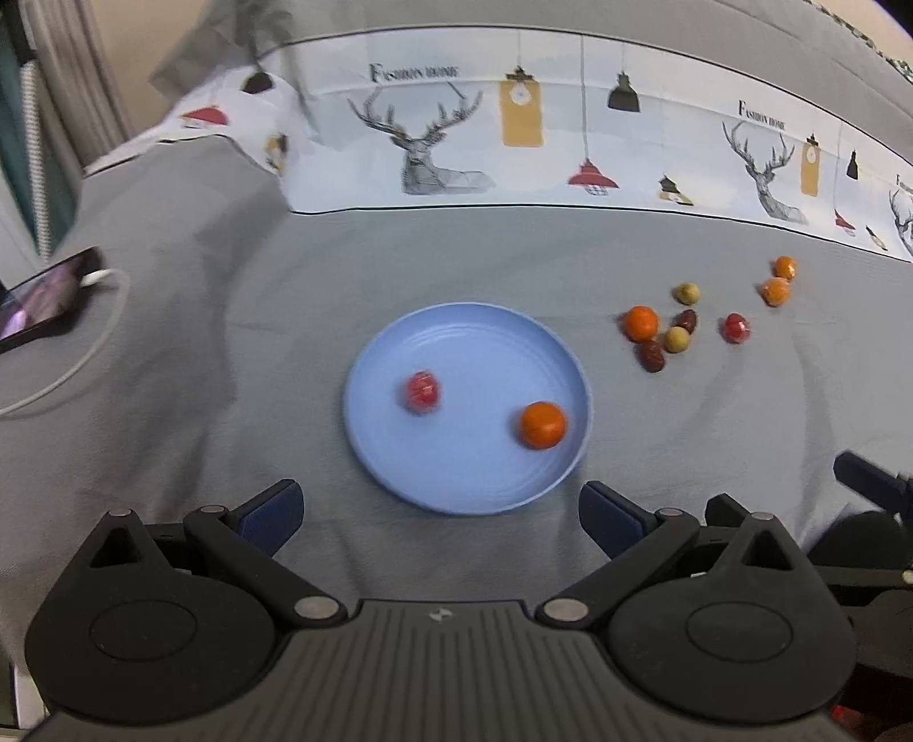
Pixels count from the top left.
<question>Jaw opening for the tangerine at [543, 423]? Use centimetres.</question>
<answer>Approx. 3.6 cm.</answer>
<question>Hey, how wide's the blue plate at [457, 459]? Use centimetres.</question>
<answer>Approx. 19.7 cm.</answer>
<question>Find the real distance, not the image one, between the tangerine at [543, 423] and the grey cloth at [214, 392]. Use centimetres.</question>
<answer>Approx. 27.5 cm.</answer>
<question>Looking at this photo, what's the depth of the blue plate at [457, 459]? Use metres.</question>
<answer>Approx. 0.324 m.</answer>
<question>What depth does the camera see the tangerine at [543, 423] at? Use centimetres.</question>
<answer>Approx. 31.4 cm.</answer>
